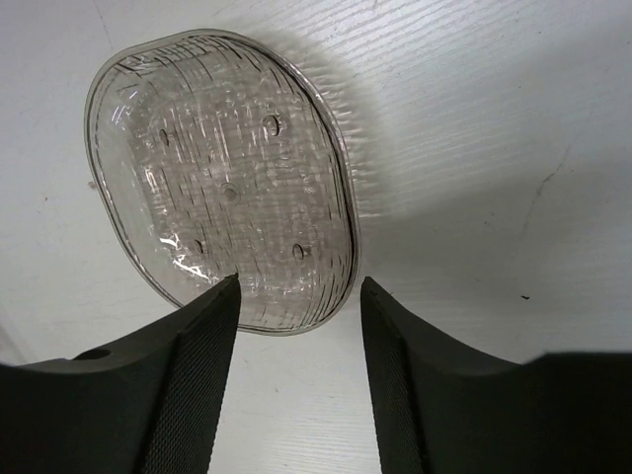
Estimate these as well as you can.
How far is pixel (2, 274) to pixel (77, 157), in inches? About 7.7 inches
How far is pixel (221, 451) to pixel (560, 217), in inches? About 12.3 inches
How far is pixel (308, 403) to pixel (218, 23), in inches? About 8.7 inches
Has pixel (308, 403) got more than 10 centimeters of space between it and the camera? Yep
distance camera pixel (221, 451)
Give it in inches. About 12.8 inches
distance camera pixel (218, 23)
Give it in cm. About 16.5 centimeters
